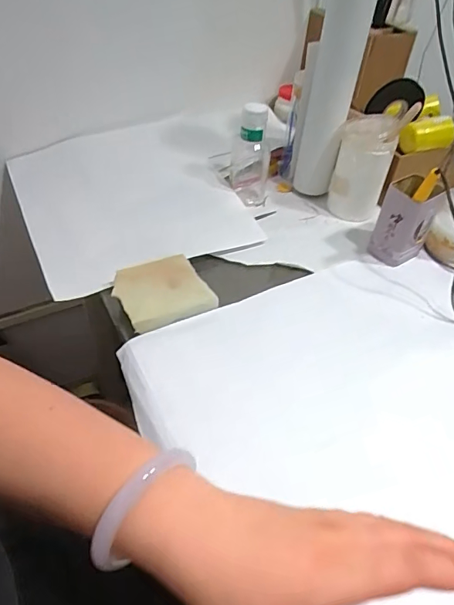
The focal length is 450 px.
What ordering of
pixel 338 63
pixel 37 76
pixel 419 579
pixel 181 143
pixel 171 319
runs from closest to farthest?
pixel 419 579, pixel 171 319, pixel 338 63, pixel 37 76, pixel 181 143

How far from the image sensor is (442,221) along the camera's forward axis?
68.1cm

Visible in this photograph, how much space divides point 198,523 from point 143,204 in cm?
71.2

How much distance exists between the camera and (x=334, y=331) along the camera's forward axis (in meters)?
0.60

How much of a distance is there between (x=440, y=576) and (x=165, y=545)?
15.0 cm

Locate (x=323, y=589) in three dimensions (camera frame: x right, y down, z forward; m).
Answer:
(0.050, 0.147, 0.231)

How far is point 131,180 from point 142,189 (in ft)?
0.09

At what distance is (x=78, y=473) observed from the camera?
0.937 ft

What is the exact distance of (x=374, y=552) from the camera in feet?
0.81

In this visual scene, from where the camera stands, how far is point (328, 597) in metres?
0.23

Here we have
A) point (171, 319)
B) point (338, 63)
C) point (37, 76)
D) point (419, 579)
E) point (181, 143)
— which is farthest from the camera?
point (181, 143)

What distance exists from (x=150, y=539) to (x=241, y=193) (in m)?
0.64

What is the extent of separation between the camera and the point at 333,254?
695 millimetres

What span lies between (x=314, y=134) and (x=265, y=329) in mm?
357

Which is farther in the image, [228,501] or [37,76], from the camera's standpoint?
[37,76]

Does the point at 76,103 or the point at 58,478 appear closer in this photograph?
the point at 58,478

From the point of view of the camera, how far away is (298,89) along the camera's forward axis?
732 millimetres

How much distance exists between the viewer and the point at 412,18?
93.6 cm

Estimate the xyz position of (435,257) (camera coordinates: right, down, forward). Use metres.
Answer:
(0.338, -0.073, 0.731)

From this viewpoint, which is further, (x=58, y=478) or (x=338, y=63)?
(x=338, y=63)

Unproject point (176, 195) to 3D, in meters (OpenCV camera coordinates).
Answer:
(-0.098, -0.208, 0.877)

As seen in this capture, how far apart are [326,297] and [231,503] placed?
0.40 metres

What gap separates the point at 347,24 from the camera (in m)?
0.59
